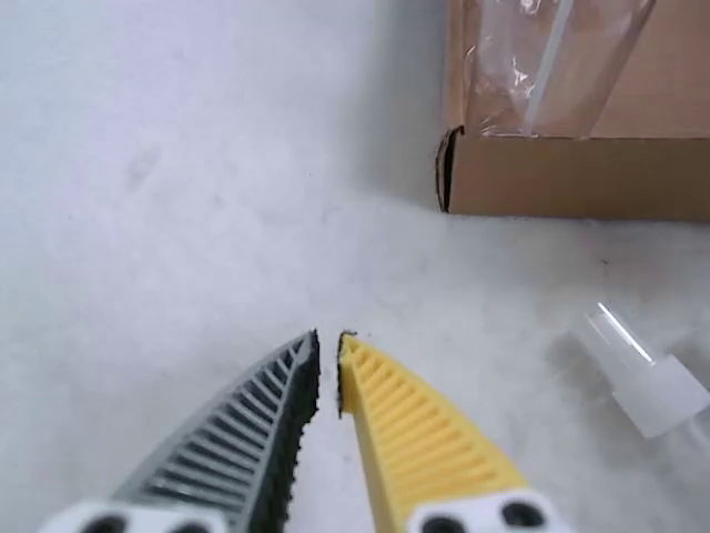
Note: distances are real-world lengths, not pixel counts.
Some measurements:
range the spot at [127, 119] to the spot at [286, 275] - 11.6 centimeters
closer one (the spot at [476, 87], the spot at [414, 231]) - the spot at [476, 87]
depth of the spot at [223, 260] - 19.8 centimeters
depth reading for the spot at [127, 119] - 23.4 centimeters
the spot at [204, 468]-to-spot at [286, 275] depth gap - 10.6 centimeters
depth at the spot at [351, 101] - 22.2 centimeters
